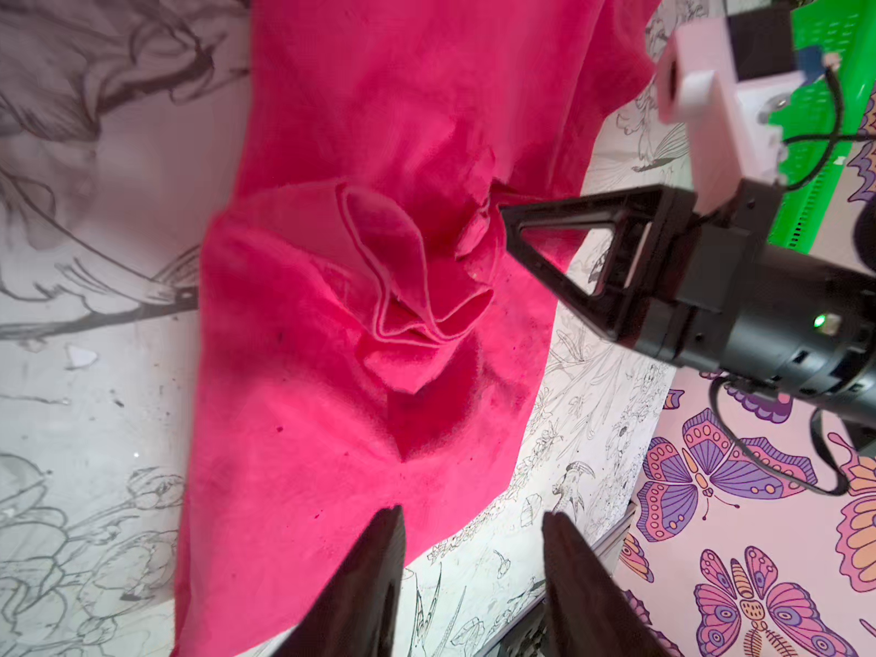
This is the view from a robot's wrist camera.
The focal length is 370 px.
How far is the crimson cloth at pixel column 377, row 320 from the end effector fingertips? 69 millimeters
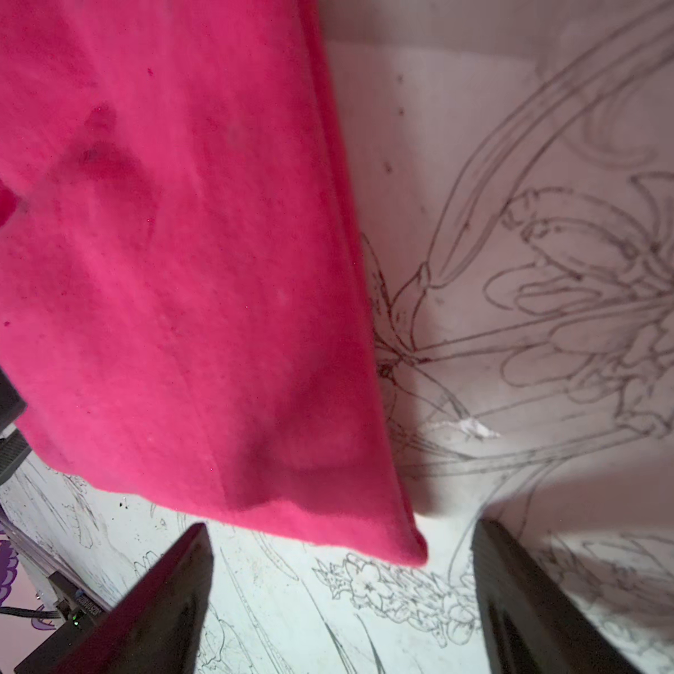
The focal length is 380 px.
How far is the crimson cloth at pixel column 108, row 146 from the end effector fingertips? 108 millimeters
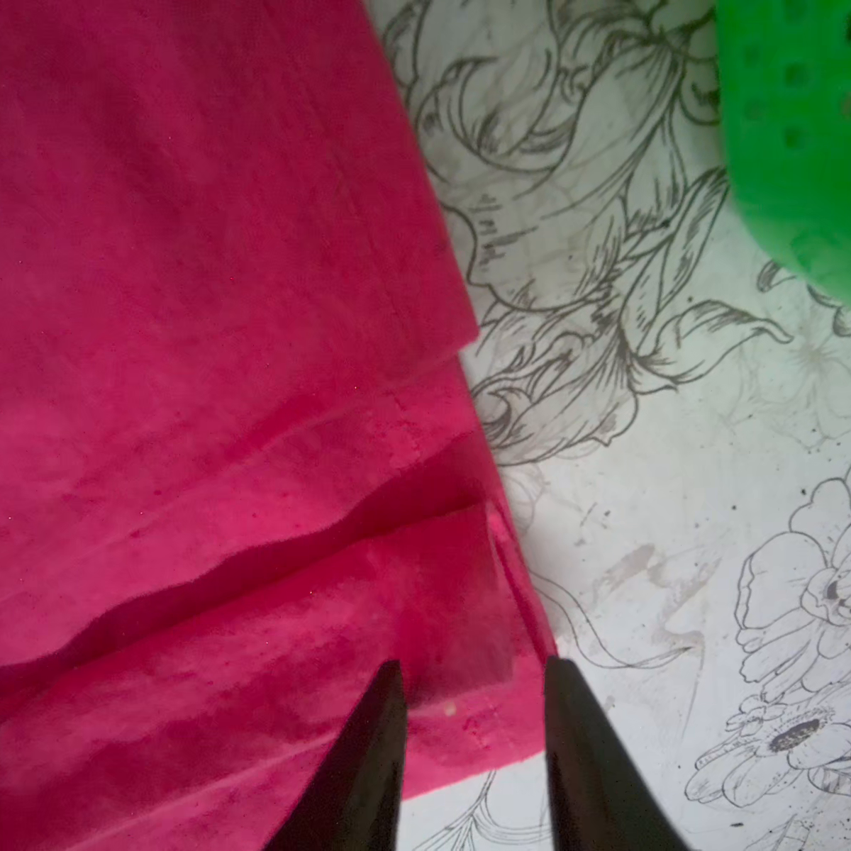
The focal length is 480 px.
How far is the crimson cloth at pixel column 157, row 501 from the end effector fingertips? 75 millimeters
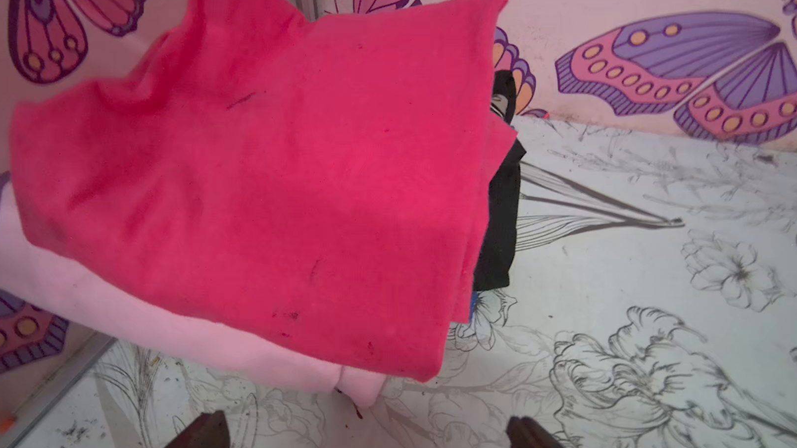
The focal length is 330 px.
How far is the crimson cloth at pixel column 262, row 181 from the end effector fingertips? 114 millimeters
